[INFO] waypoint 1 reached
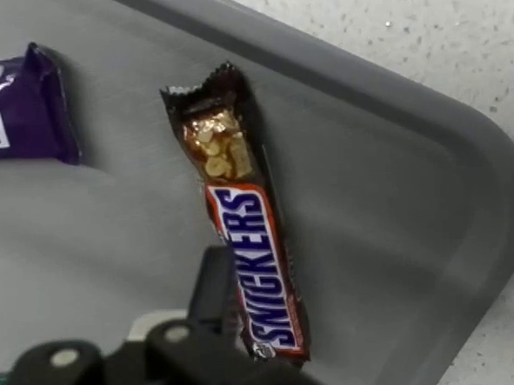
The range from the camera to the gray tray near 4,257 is 11.6 in.
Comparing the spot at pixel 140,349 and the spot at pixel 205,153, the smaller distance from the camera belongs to the spot at pixel 140,349.
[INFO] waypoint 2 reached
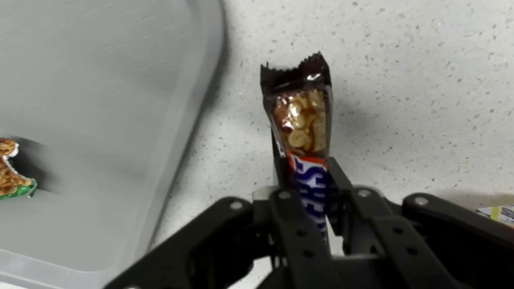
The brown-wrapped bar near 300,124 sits 5.8 in from the camera.
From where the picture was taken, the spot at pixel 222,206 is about 4.7 in away.
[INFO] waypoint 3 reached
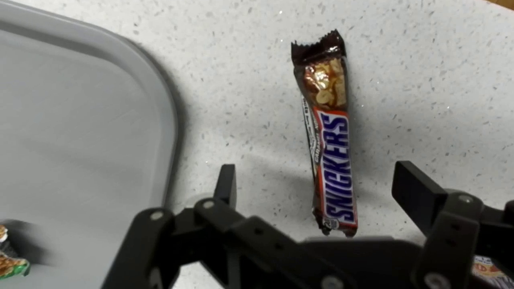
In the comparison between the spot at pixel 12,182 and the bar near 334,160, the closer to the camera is the bar near 334,160.
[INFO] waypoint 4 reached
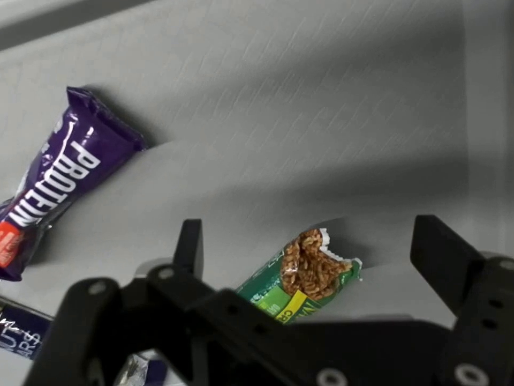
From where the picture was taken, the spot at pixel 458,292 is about 5.2 in away.
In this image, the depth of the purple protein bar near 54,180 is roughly 7.8 in.
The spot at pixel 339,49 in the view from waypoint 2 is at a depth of 8.5 in.
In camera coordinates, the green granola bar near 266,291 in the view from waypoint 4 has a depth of 9.4 in.
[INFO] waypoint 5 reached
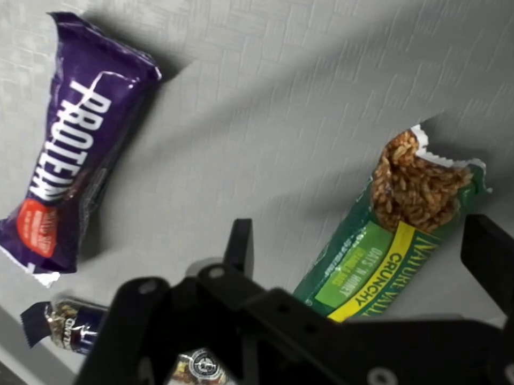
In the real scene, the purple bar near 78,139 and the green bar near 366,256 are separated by 5.4 in, point to point.
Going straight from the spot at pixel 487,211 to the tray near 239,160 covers 4.8 in.
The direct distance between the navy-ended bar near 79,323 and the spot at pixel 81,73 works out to 6.3 in.
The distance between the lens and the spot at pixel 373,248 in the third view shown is 3.5 in.
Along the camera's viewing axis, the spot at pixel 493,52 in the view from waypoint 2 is 8.6 in out.
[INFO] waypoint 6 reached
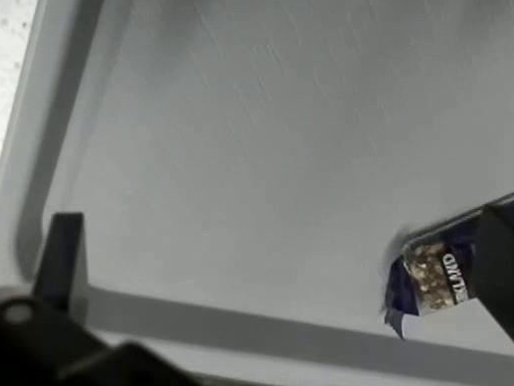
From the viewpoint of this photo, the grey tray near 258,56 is 9.5 in away.
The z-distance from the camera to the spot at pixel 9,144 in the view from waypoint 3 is 8.1 in.
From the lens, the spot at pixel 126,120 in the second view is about 9.3 in away.
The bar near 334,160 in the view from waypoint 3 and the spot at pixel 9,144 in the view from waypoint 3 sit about 8.8 in from each other.
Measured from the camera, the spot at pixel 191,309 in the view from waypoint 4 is 3.6 in away.
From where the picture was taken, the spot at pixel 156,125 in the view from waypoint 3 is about 7.8 in away.
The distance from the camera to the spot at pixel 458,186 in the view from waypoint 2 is 10.4 in.
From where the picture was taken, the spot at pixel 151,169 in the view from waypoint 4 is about 8.9 in away.
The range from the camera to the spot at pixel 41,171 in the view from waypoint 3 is 8.4 in.
